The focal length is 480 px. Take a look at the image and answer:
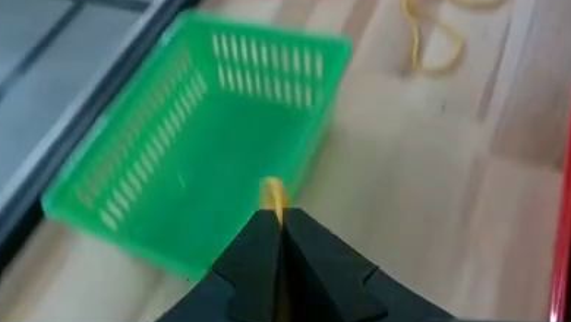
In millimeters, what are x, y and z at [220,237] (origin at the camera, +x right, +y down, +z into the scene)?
(-37, 43, 265)

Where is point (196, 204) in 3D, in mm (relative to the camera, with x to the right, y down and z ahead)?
(-53, 26, 278)

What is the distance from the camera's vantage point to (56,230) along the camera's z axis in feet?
0.925

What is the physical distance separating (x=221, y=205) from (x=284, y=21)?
0.163 metres

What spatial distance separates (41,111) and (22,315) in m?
1.543

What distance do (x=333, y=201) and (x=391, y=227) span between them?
0.113ft

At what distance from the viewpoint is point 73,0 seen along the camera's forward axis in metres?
1.953

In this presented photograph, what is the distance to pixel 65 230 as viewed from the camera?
0.923 ft

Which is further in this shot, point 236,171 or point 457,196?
point 236,171

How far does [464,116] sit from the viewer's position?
0.291 metres

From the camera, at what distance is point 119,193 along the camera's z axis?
0.267 metres

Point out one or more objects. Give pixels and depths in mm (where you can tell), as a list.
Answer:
- yellow rubber band (271, 193)
- green basket (192, 139): 304 mm

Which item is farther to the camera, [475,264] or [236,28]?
[236,28]

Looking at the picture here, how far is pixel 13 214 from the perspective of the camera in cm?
27.7

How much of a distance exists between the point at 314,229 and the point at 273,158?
0.196 m

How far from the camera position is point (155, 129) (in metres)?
0.285

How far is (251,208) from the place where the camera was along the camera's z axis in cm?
27.3

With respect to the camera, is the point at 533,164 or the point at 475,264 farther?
the point at 533,164
